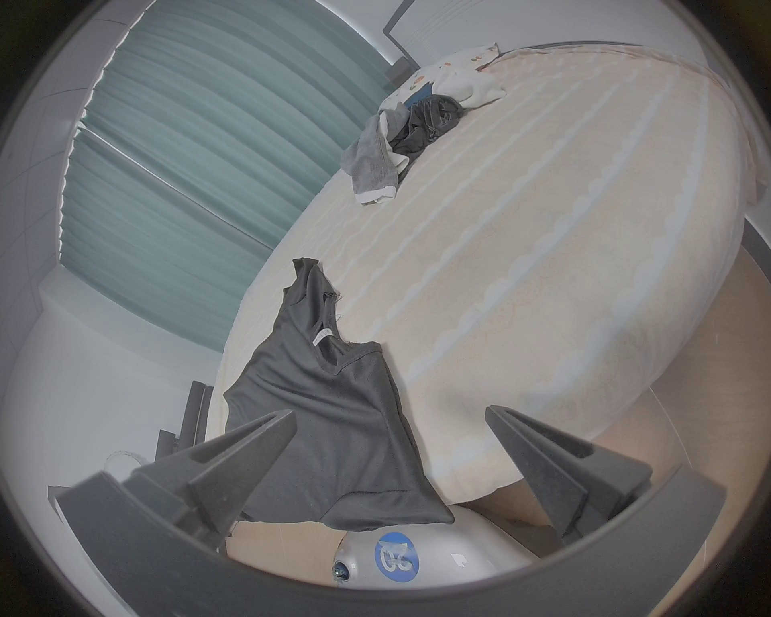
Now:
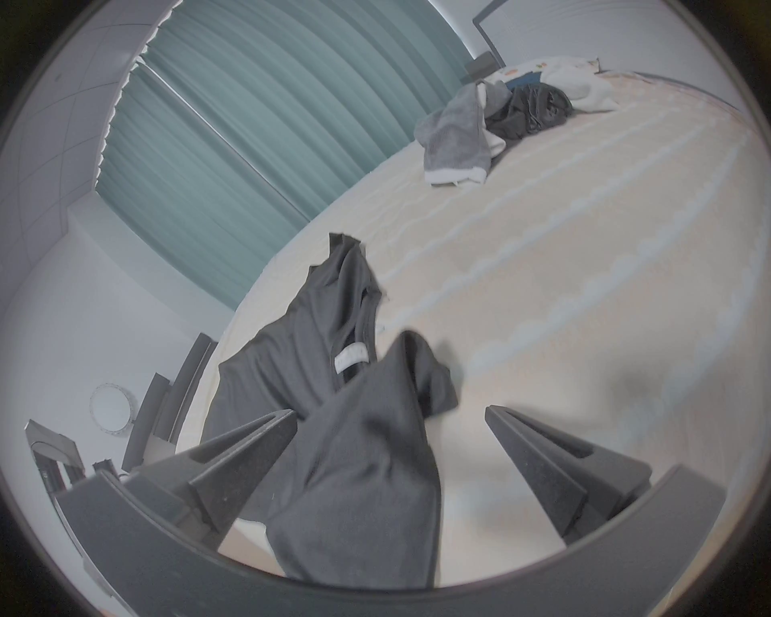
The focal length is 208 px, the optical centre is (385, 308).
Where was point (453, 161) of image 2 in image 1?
[371, 184]
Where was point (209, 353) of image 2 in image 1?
[206, 397]
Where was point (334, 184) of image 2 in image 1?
[287, 209]
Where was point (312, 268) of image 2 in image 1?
[285, 290]
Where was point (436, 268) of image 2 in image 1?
[366, 268]
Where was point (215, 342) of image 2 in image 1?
[209, 387]
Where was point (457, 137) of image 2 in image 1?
[370, 164]
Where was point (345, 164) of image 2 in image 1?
[294, 189]
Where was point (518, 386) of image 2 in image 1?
[408, 320]
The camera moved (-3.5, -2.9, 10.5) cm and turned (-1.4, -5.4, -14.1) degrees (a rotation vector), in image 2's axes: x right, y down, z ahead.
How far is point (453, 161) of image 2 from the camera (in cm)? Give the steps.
Same point in image 1: (371, 184)
Lens distortion: too large to triangulate
Depth ≈ 27.5 cm
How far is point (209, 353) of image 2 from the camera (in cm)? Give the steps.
Same point in image 1: (206, 397)
Lens distortion: too large to triangulate
Depth ≈ 182.9 cm
